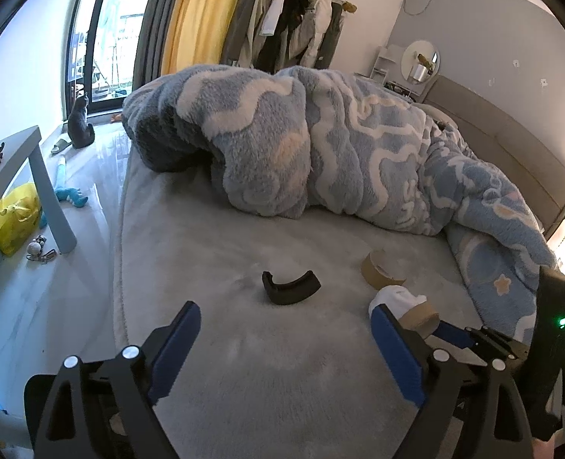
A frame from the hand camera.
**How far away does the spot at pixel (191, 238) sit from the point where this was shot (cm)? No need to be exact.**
Around 22 cm

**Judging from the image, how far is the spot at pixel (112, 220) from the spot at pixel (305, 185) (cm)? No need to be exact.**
Around 83 cm

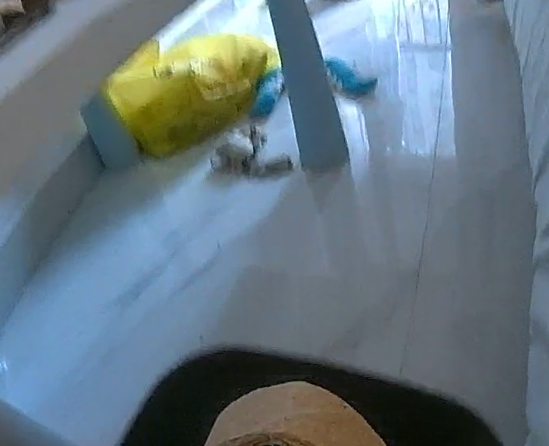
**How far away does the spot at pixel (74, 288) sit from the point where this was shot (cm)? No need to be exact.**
Around 81 cm

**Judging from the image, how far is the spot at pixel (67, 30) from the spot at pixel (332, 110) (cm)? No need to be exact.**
Around 56 cm

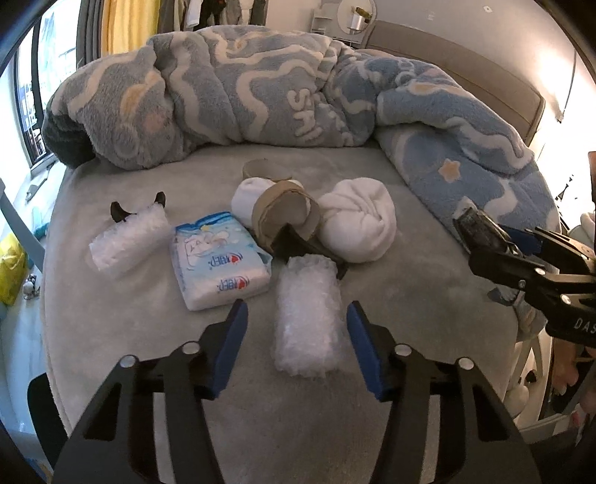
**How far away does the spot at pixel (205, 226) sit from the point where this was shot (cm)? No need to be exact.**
Around 16 cm

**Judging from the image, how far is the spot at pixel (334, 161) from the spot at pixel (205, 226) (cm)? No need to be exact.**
Around 22 cm

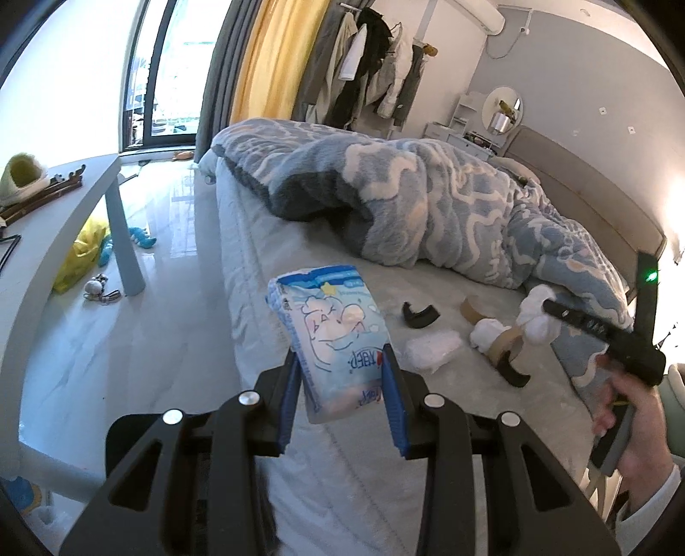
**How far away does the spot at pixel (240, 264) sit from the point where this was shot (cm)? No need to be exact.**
Around 42 cm

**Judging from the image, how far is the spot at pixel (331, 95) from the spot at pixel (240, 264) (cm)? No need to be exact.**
Around 153 cm

